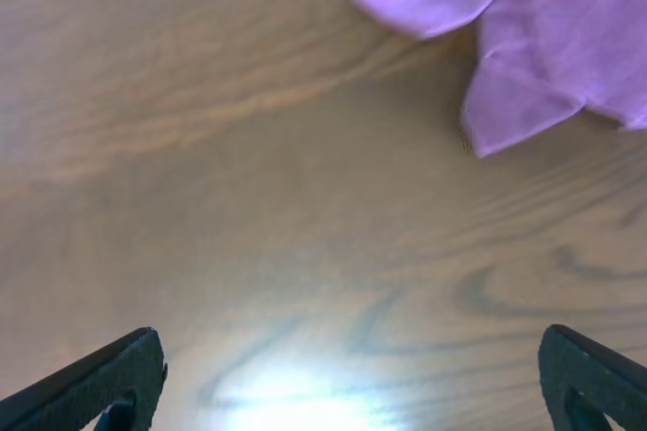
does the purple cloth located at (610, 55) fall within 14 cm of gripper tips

No

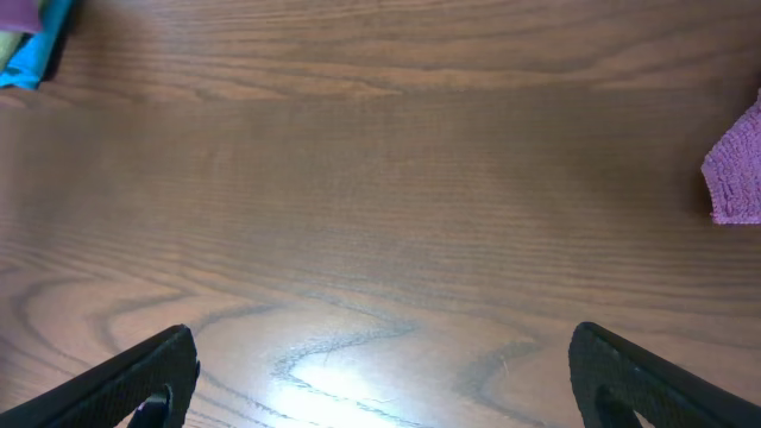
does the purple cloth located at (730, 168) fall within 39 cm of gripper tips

Yes

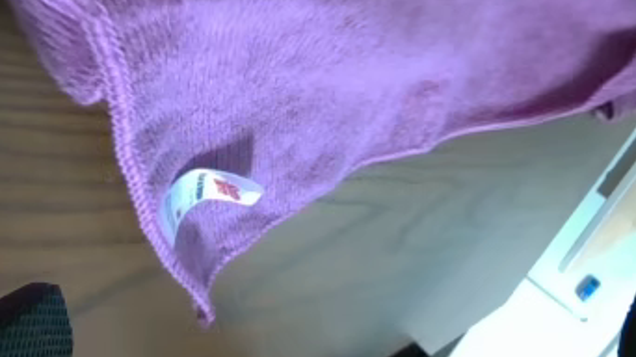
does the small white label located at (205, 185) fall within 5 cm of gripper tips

No

